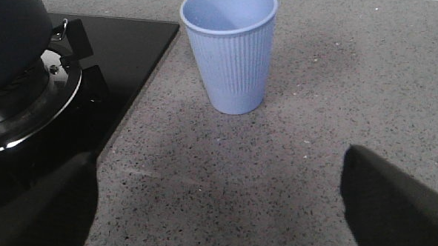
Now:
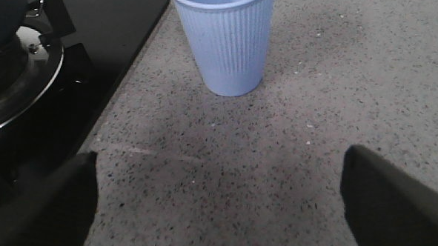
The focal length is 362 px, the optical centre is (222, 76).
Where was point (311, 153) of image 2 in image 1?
[307, 166]
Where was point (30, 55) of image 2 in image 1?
[51, 75]
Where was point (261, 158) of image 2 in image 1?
[262, 170]
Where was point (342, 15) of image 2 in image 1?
[337, 43]
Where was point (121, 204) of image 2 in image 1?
[134, 210]
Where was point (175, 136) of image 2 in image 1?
[183, 149]
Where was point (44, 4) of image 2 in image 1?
[66, 29]
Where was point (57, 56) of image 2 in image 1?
[76, 77]
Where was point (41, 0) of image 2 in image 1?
[65, 25]
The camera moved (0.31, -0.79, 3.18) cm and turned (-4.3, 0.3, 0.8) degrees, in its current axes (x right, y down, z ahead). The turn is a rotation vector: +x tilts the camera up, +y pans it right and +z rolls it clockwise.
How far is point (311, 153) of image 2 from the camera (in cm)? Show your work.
In image 1: (307, 166)
Lens distortion: small
Corrected for the turn = (307, 166) rotated by (4.3, -0.3, -0.8) degrees = (305, 136)
Parallax in y = 136 - 153 = -17 px
Pixels from centre = 136 - 76 = 60 px
Depth = (focal length * move down - pixels from centre * move ahead) / parallax = (362 * (-0.79) - 60 * 3.18) / (-17) = (-285.98 - 190.8) / (-17) = -476.78 / (-17) = 28.0 cm
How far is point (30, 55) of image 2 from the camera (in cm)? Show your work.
In image 1: (51, 75)
Lens distortion: small
Corrected for the turn = (51, 75) rotated by (4.3, -0.3, -0.8) degrees = (48, 50)
Parallax in x = 48 - 30 = 18 px
Pixels from centre = 48 - 222 = -174 px
Depth = (focal length * move right - pixels from centre * move ahead) / parallax = (362 * 0.31 - (-174) * 3.18) / 18 = (112.22 - (-553.32)) / 18 = 665.54 / 18 = 37.0 cm
